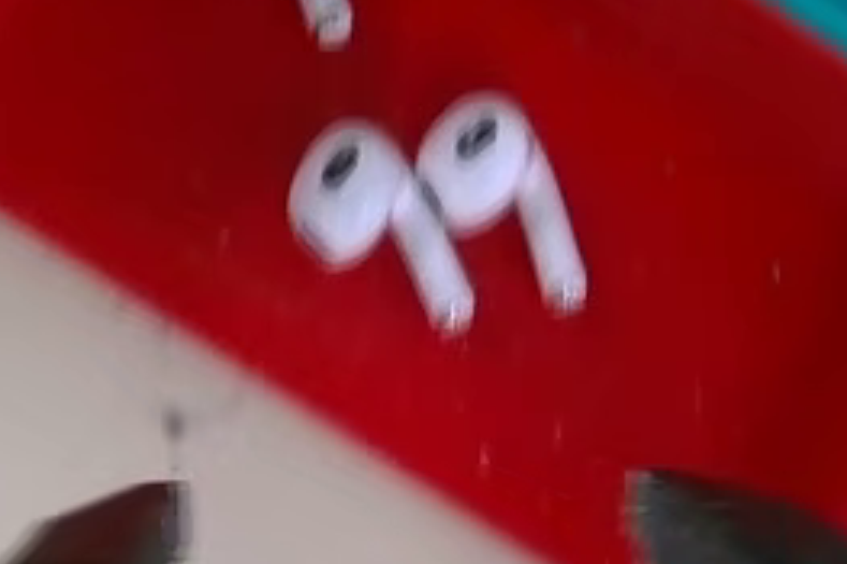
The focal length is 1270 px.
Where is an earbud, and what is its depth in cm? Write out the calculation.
Location: (484, 169)
Edges: (462, 234), (554, 188)
Size in pixels = sqrt((554 - 462)**2 + (234 - 188)**2) = 103 px
True size ~ 1.8 cm
Depth = focal length * true size / size in pixels = 1270 * 1.8 / 103 = 22.2 cm
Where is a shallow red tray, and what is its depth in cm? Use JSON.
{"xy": [829, 317], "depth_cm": 21.6}
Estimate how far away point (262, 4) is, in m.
0.209
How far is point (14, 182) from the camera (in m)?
0.200
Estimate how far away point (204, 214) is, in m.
0.205
